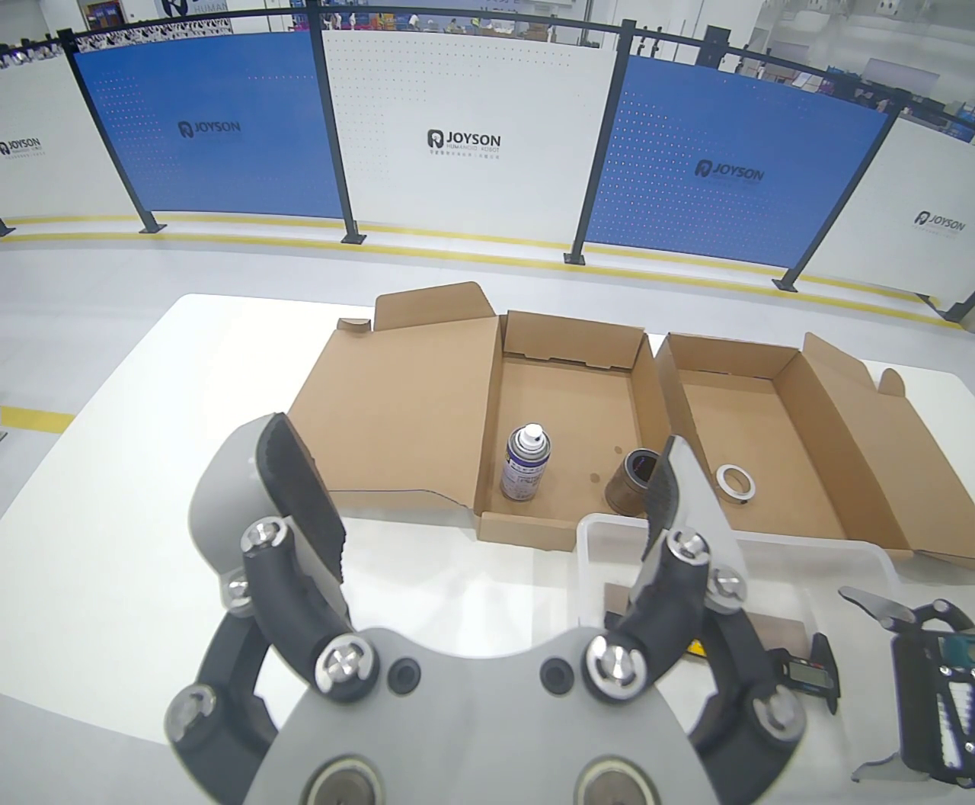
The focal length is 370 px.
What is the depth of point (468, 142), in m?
1.963
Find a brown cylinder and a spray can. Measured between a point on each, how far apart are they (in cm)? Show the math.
Brown cylinder: pixel (624, 493), depth ≈ 39.5 cm
Spray can: pixel (526, 457), depth ≈ 35.4 cm
Difference across the image ≈ 12.1 cm
Depth difference = 39.5 - 35.4 = 4.1 cm
Distance = √(difference across the image² + depth difference²) = √(12.1² + 4.1²) = 12.8 cm
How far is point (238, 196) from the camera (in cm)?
226.9
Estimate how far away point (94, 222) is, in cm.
242.7
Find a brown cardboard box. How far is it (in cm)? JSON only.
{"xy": [407, 409], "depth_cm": 44.9}
